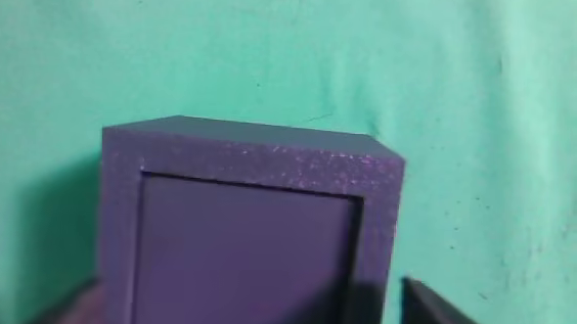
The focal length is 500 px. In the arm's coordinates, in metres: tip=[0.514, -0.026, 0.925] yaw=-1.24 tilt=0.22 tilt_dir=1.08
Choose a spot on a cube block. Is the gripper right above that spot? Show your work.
Cube block: at (240, 274)
Going straight down, the gripper lands at: (257, 239)
Gap right in the picture ≈ -0.004 m
Gap up in the picture ≈ -0.011 m
Picture right, in the arm's axes = (cos(yaw), sin(yaw)) = (cos(-1.24), sin(-1.24)) = (0.325, -0.946)
Picture up, in the arm's axes = (-sin(yaw), cos(yaw)) = (0.946, 0.325)
Move = gap right × picture right + gap up × picture up = -0.004 × (0.325, -0.946) + (-0.011) × (0.946, 0.325) = (-0.012, 0.000) m
New position = tip + move = (0.514, -0.026) + (-0.012, 0.000) = (0.502, -0.026) m
Length of the move = √((-0.012)² + 0.000²) = 0.012 m
Lined up (within 0.02 m)? 0.012 < 0.02, so yes
